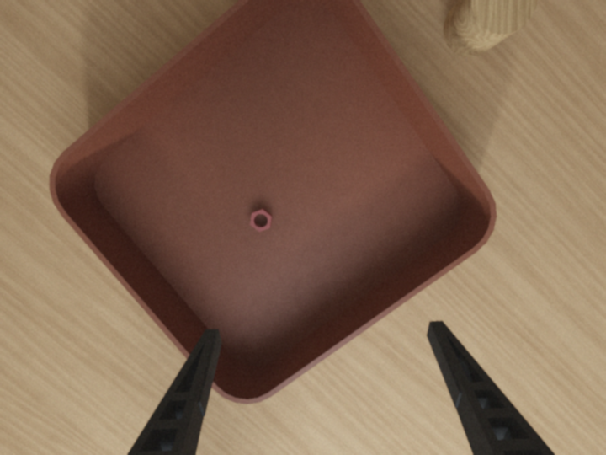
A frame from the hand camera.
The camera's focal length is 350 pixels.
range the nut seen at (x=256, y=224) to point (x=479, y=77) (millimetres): 168
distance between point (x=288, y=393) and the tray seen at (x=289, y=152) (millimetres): 171
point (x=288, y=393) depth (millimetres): 255
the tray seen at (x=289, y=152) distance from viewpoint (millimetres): 225
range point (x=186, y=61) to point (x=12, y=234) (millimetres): 171
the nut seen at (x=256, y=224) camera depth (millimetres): 228
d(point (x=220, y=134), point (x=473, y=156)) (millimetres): 162
